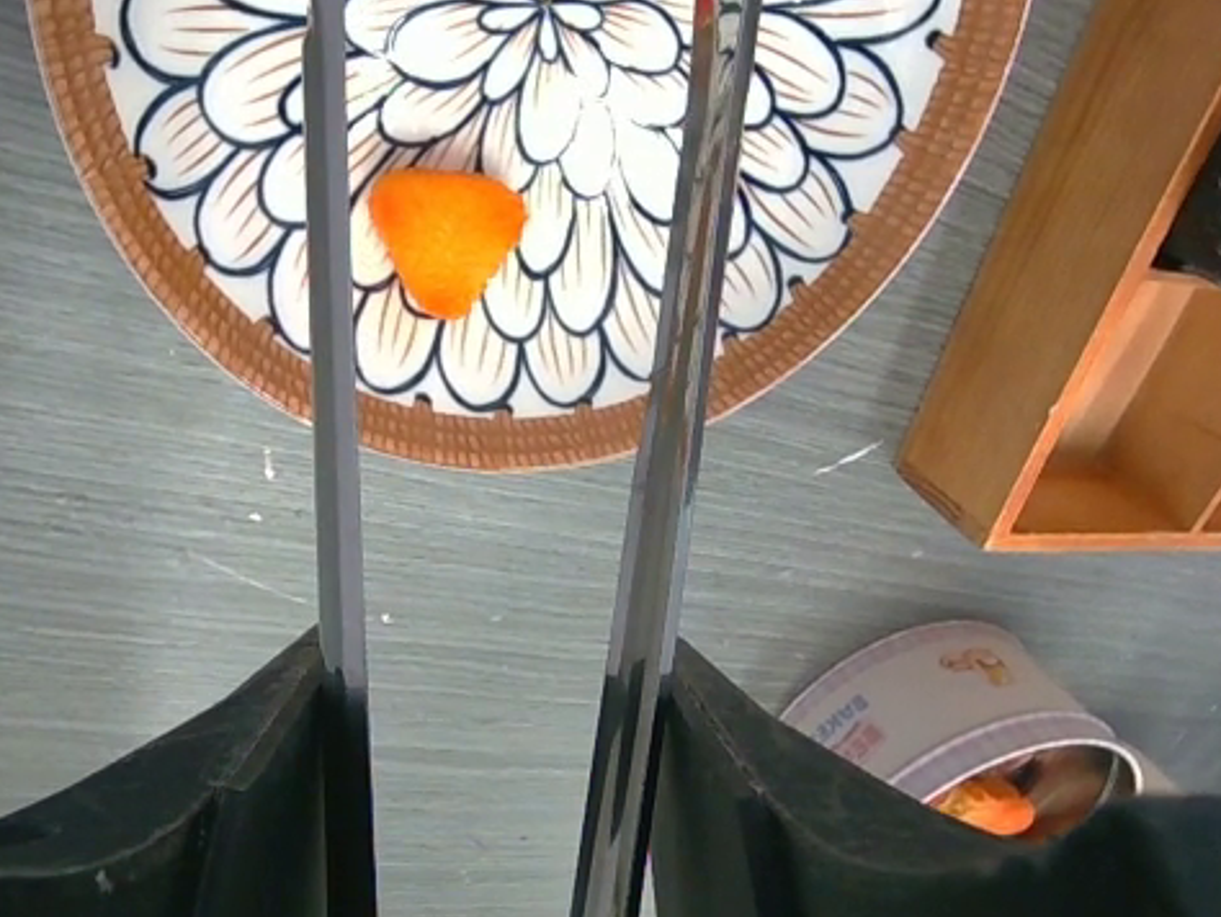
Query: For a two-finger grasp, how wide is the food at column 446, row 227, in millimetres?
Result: 33 mm
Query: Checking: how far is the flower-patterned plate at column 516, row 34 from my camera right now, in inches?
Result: 8.8 in
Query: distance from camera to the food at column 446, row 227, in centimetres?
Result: 22.6 cm
